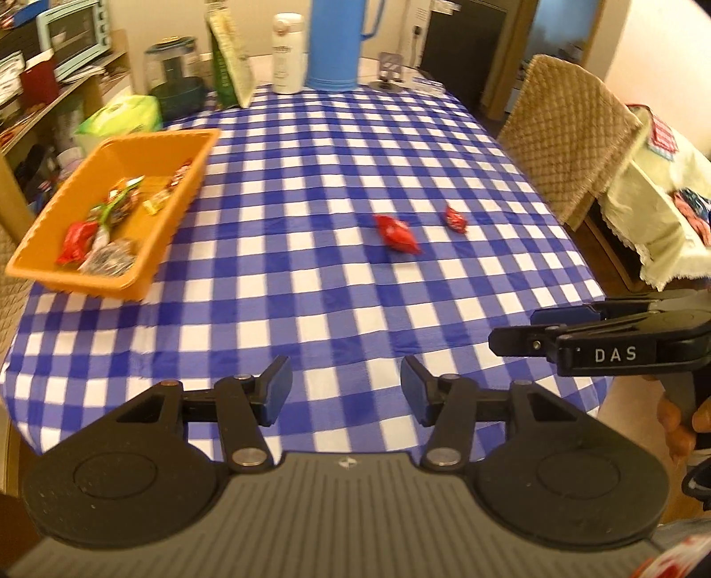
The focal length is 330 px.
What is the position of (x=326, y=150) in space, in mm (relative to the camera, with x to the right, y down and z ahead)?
(-32, -202, 487)

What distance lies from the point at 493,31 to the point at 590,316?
3.984ft

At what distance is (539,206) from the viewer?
1.566 ft

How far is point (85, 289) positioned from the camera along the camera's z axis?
0.891 feet

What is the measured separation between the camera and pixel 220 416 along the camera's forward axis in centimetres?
7.5

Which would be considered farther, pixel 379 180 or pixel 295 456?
pixel 379 180

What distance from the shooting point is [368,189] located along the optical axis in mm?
438

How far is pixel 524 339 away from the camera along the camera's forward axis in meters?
0.176

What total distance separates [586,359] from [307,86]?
0.758 meters

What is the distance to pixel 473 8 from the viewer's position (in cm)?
79.7

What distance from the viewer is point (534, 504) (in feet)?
0.135

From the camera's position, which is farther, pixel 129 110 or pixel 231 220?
pixel 129 110

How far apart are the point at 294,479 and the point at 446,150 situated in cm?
58.1

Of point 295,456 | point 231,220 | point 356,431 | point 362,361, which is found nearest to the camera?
point 295,456

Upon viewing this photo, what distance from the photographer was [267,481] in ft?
0.173

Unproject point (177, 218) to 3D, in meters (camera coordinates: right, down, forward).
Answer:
(-0.199, -0.074, 0.350)

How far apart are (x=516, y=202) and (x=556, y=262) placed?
0.420ft

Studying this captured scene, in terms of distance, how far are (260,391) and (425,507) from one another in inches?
2.45

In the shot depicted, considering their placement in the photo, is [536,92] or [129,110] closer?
[129,110]

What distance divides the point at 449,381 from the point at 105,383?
0.984ft

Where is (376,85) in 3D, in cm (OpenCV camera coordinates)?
(7.2, -48.2, 71.3)

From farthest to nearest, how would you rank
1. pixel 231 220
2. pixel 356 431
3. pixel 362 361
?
1. pixel 231 220
2. pixel 362 361
3. pixel 356 431

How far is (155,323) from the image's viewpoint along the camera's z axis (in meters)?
0.283
